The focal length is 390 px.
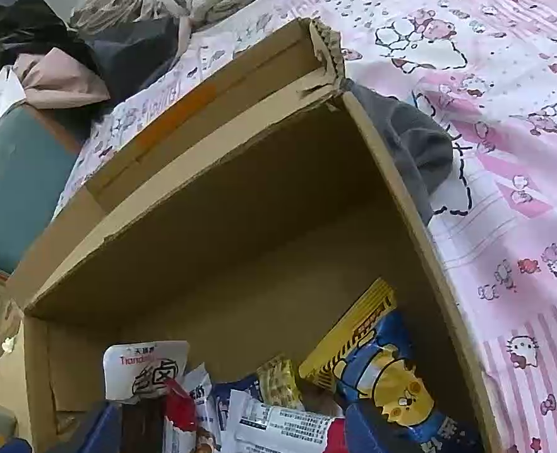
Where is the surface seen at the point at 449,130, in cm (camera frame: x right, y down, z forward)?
(13.5, -8.0, 28.1)

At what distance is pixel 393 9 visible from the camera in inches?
16.45

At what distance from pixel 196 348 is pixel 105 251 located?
0.109 meters

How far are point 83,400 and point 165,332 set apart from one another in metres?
0.091

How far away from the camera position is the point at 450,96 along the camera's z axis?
0.292 meters

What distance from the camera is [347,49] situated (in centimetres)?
40.8

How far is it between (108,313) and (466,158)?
30.4 centimetres

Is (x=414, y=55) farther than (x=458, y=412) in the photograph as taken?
Yes

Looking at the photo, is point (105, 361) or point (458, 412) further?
point (105, 361)

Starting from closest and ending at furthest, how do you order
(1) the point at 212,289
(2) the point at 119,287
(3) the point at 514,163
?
(3) the point at 514,163 → (2) the point at 119,287 → (1) the point at 212,289

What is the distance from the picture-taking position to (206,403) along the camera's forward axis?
0.817 feet

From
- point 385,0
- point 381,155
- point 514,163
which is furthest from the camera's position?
point 385,0

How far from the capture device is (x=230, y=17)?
77.7cm

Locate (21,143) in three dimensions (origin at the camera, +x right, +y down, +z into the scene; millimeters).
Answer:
(-529, -205, 686)

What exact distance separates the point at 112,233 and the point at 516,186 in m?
0.258

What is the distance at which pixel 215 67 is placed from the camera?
650mm

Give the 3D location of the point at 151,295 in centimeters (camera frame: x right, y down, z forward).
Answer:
(-10.0, 5.3, 29.1)

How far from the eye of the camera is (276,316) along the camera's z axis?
0.854 ft

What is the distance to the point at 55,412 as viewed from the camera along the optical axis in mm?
234

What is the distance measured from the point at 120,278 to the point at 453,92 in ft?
0.994

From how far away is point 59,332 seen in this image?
27.5 cm

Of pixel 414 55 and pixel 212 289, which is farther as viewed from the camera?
pixel 414 55

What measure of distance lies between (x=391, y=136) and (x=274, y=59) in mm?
132
